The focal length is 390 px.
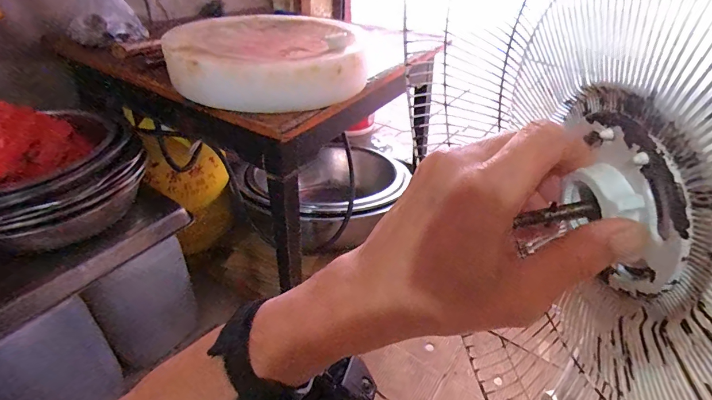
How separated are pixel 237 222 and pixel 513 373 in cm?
108.9

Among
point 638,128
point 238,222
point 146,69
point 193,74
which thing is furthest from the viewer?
point 238,222

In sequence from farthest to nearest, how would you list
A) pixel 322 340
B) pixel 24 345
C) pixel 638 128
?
pixel 24 345 > pixel 322 340 > pixel 638 128

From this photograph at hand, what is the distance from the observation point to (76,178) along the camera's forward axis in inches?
29.10

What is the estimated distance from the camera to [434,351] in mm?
1123

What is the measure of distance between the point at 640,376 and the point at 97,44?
45.42 inches

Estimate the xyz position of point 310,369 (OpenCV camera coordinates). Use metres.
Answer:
(-0.028, 0.104, 0.236)

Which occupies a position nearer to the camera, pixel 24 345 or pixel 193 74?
pixel 193 74

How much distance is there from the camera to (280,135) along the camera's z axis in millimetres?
699

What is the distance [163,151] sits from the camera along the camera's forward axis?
1052mm

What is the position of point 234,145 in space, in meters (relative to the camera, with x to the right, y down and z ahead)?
(-0.375, -0.169, 1.200)

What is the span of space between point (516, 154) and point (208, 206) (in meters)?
1.224

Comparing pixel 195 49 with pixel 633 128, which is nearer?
pixel 633 128

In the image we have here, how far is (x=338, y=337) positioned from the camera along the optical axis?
210 millimetres

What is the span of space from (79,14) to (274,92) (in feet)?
2.017

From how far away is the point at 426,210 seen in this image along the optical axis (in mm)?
187

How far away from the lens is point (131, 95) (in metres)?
1.012

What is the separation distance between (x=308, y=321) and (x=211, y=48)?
2.303 feet

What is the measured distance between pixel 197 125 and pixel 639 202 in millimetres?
1058

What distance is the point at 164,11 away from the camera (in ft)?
4.002

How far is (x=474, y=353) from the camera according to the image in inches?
14.65

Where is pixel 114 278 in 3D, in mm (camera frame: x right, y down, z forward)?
(-528, 171, 853)

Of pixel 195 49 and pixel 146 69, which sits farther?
pixel 146 69
